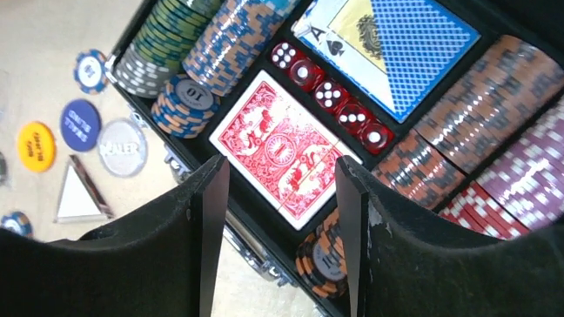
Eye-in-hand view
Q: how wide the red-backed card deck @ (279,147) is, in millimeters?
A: About 63mm.
